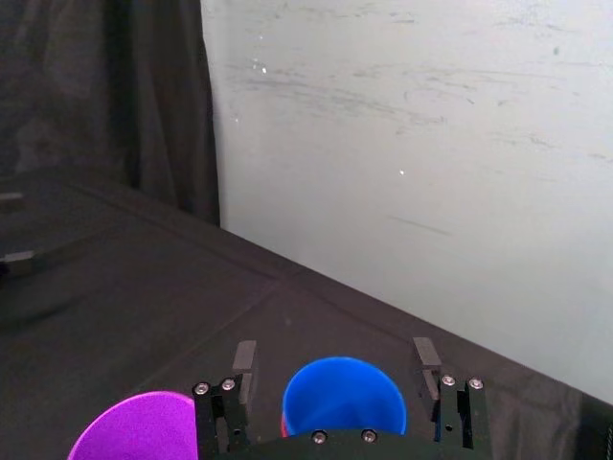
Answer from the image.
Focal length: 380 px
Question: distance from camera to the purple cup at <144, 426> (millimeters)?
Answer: approximately 215mm

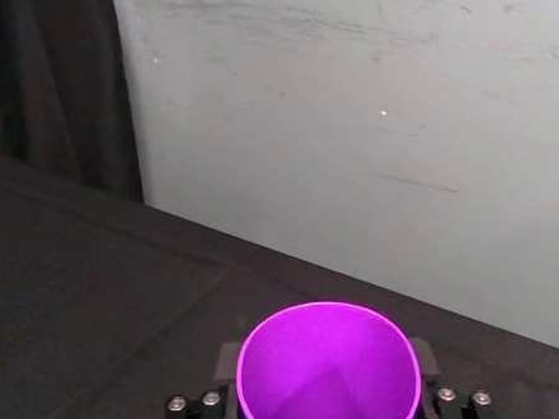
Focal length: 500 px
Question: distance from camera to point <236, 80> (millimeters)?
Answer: approximately 749mm

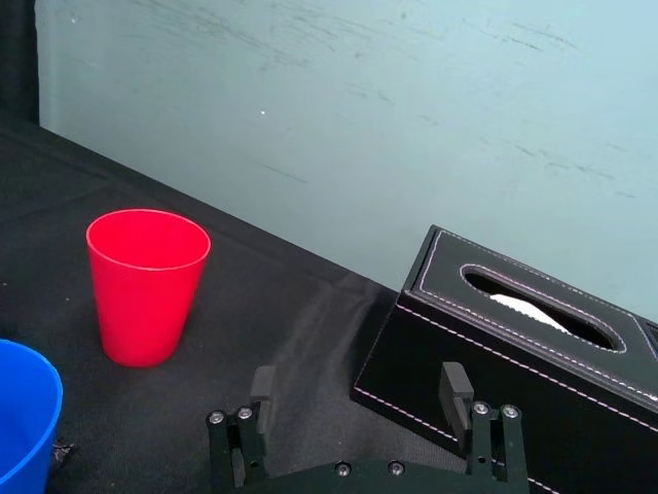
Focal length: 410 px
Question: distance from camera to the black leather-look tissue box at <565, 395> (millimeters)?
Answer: approximately 225mm

